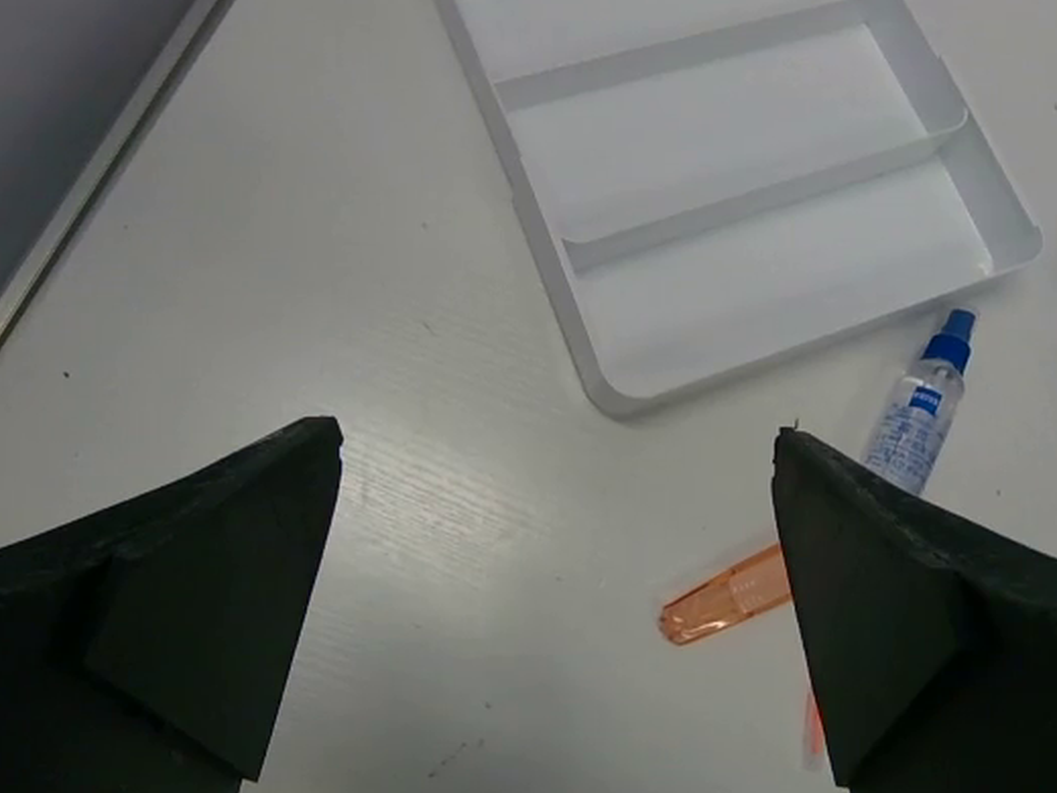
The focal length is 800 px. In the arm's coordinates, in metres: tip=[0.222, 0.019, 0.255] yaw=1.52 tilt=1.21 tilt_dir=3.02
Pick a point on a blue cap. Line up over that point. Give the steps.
Blue cap: at (952, 344)
Where the gripper would land: (474, 549)
Error right in the picture: about 0.250 m
Error up in the picture: about 0.112 m
Picture right, in the arm's axes = (cos(yaw), sin(yaw)) = (cos(1.52), sin(1.52)) = (0.051, 0.999)
Picture up, in the arm's axes = (-sin(yaw), cos(yaw)) = (-0.999, 0.051)
Move = error right * picture right + error up * picture up = 0.250 * (0.051, 0.999) + 0.112 * (-0.999, 0.051) = (-0.099, 0.255) m
Target = tip + move = (0.222, 0.019) + (-0.099, 0.255) = (0.123, 0.274) m
Distance to move = sqrt((-0.099)^2 + 0.255^2) = 0.274 m
Lined up to begin with (within 0.02 m)? 0.274 >= 0.02, so no
